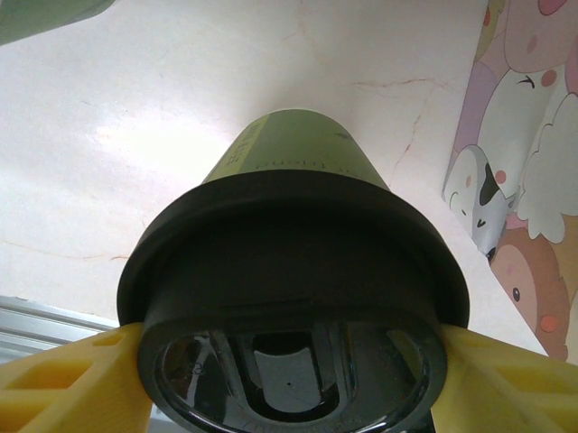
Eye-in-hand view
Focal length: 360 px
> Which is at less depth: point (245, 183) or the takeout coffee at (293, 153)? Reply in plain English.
Point (245, 183).
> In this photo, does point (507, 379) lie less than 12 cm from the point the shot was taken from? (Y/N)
Y
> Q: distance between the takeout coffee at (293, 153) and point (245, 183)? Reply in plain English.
Close to 2.7 cm.
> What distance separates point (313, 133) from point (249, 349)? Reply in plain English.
They're about 7.4 cm apart.
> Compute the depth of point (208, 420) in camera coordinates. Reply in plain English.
I'd say 8.9 cm.
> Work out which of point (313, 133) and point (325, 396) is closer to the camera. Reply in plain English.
Point (325, 396) is in front.
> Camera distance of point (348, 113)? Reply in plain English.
Approximately 18.1 cm.
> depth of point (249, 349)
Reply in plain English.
Around 7.2 cm.
